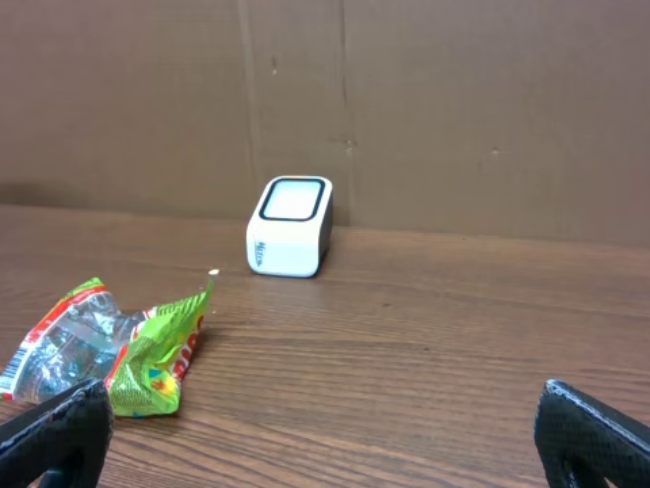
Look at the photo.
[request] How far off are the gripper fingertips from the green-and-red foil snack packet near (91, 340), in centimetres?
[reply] 33.8 cm.
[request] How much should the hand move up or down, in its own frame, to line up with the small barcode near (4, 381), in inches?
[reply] 6.3 in down.
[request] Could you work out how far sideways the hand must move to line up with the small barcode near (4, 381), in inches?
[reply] 9.5 in left.
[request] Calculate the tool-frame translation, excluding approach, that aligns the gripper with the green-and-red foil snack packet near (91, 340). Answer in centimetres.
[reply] 19.5 cm left and 15.7 cm down.
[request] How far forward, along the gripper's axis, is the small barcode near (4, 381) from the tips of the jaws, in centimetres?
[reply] 18.2 cm.
